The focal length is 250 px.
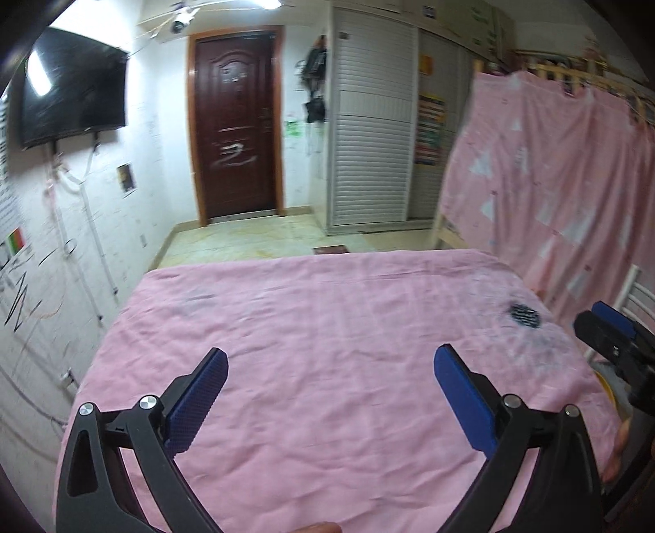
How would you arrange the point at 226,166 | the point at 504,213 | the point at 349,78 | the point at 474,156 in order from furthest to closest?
the point at 226,166
the point at 349,78
the point at 474,156
the point at 504,213

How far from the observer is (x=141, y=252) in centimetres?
145.3

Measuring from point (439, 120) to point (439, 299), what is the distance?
2.313 m

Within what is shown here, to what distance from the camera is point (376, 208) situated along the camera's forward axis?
216.8 cm

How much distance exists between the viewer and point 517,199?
1088mm

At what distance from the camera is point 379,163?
1.941 meters

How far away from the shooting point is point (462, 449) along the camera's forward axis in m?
0.128

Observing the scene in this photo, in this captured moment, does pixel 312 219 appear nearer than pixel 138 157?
No

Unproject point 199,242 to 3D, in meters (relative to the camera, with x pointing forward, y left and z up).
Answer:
(2.070, 1.154, 0.230)

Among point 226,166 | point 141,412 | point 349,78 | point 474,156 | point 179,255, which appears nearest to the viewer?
point 141,412

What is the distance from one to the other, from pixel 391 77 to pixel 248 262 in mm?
2053

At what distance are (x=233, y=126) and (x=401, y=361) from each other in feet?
8.387

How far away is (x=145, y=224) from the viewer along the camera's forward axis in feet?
5.090

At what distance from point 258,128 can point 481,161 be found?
1989 millimetres

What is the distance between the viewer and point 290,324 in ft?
0.801

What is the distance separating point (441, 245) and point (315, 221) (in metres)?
1.224

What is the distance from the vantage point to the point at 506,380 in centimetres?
17.5

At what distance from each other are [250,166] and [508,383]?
259.9 centimetres

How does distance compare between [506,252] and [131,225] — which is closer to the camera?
[506,252]

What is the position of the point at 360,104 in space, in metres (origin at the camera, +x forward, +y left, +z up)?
(1.641, -0.246, 1.251)

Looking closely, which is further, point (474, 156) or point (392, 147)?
point (392, 147)

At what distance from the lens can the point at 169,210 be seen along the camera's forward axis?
208.8 centimetres

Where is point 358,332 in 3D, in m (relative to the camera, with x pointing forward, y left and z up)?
(0.237, -0.030, -0.064)
